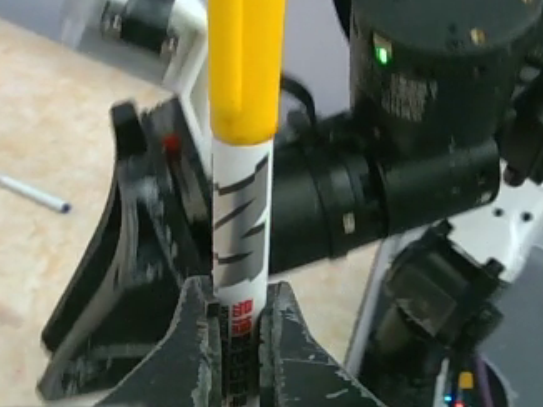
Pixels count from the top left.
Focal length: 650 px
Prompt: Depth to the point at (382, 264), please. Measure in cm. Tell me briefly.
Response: The camera is 68.5 cm from the point at (382, 264).

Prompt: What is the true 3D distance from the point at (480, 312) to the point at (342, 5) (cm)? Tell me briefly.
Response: It's about 33.8 cm.

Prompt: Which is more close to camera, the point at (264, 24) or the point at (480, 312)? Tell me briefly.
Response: The point at (264, 24) is the nearer one.

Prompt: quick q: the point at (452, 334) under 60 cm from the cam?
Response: Yes.

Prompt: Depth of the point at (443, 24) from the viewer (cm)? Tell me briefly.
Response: Depth: 19.1 cm.

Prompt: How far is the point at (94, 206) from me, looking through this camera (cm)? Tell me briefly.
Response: Depth: 62.7 cm.

